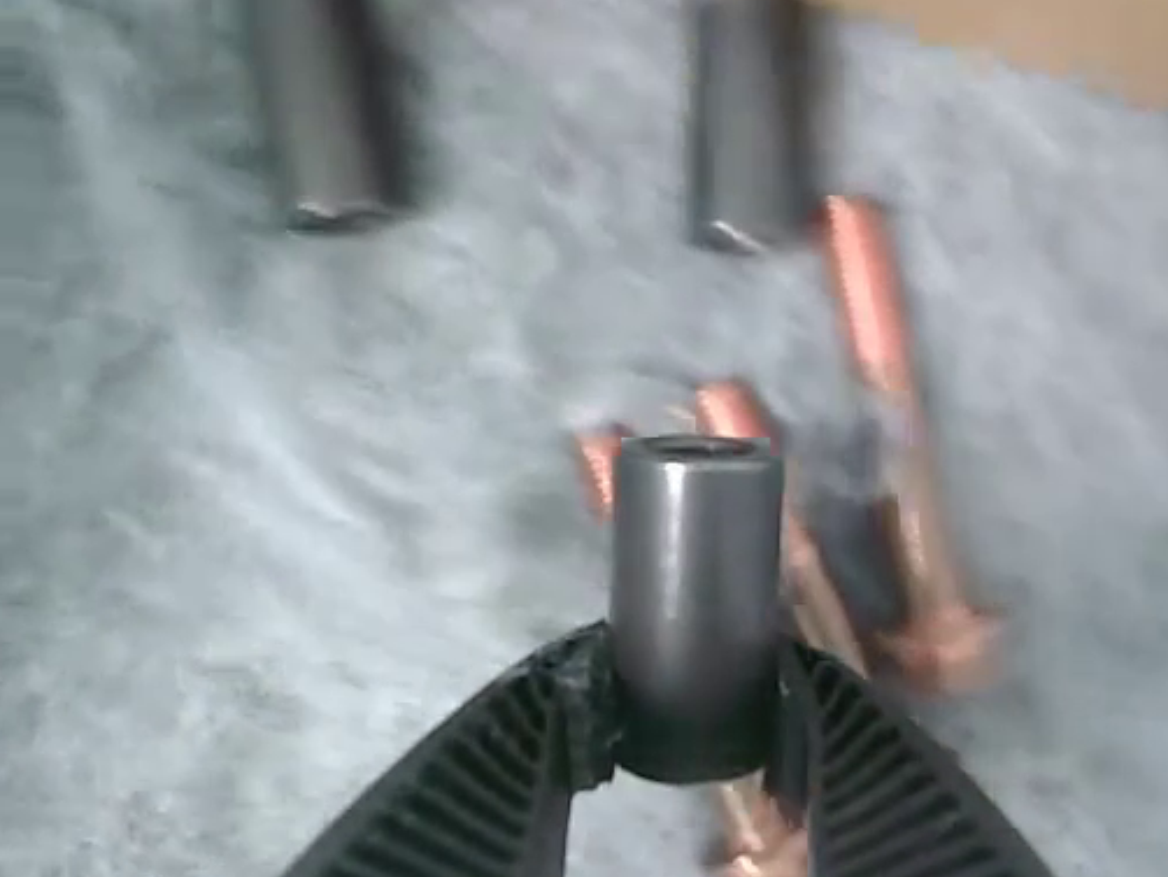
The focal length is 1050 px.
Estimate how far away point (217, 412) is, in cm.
16.7
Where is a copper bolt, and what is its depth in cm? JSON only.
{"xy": [943, 643], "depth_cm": 16.2}
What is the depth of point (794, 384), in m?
0.167
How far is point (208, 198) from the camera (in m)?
0.166
